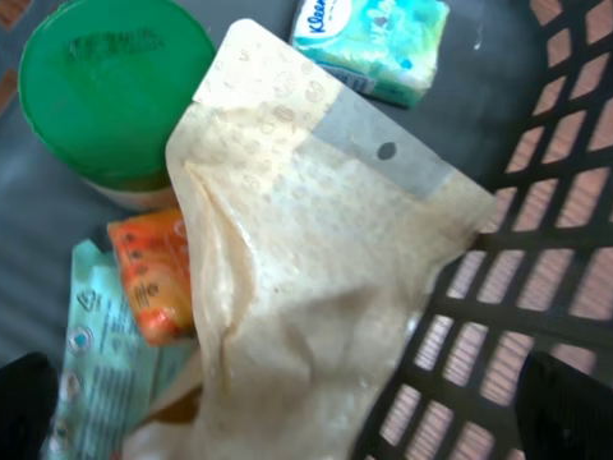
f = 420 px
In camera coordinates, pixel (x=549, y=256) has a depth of 17 cm.
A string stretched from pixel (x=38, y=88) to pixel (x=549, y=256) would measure 20 cm.
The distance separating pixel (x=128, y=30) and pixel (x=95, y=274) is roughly 11 cm.
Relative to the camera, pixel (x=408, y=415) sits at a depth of 19 cm.
